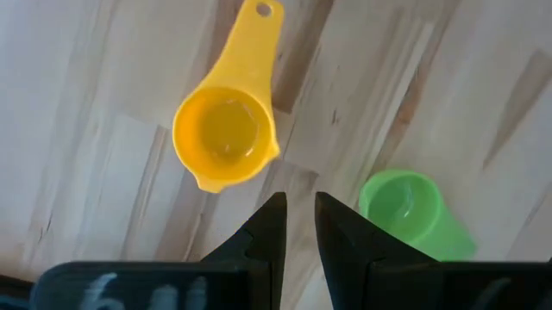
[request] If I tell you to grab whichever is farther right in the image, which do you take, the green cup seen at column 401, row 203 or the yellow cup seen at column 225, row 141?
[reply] the green cup
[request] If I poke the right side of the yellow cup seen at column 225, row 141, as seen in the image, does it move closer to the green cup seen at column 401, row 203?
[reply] no
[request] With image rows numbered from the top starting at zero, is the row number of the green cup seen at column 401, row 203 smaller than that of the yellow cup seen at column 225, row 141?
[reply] no
